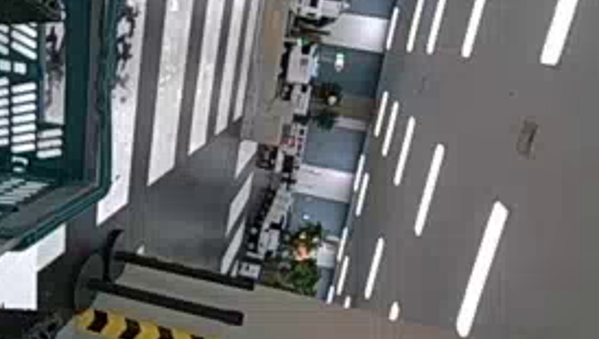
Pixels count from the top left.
<question>Work out how far the crate at <106, 79> is from the camera's viewpoint. Use centimetres. Answer in JSON.</question>
<answer>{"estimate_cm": 38}</answer>
<question>Measure the straight-line distance from the surface at <440, 123> to the surface at <210, 75>. Use centimetres. Answer in JSON.</question>
<answer>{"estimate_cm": 366}</answer>
<question>Assess if the surface at <123, 12> is at a larger distance from the camera than the surface at <210, 75>. Answer in JSON.</question>
<answer>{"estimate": false}</answer>
<question>Is the surface at <145, 49> less than 520 cm away from where the picture was taken? Answer in JSON.</question>
<answer>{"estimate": true}</answer>
<question>Estimate depth: the surface at <444, 42>. Use centimetres. Answer in JSON.</question>
<answer>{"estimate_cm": 745}</answer>
<question>Distance of the surface at <440, 123> from camera < 1000 cm? Answer in JSON.</question>
<answer>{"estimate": true}</answer>
<question>Which is nearest the camera out of the surface at <530, 307> and the surface at <261, 274>? Answer in JSON.</question>
<answer>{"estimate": "surface at <530, 307>"}</answer>
